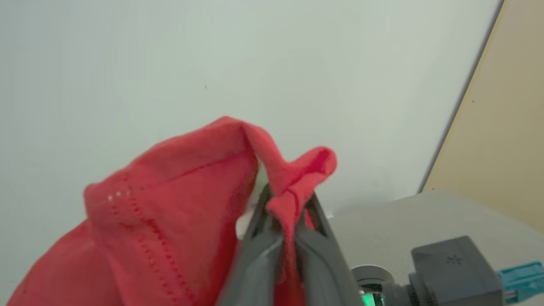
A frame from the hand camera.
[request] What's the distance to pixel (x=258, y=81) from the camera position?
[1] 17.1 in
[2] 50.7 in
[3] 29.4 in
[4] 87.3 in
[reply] [3]
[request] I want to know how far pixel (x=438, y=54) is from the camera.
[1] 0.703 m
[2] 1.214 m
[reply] [2]
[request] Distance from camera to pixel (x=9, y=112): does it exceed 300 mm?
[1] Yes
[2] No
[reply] [1]
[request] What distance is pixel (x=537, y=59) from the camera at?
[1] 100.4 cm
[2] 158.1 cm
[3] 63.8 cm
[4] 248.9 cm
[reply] [1]
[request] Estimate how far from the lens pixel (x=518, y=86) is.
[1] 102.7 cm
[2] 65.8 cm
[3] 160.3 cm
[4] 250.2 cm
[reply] [1]
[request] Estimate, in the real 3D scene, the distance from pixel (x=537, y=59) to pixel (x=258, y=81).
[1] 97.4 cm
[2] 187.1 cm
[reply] [1]
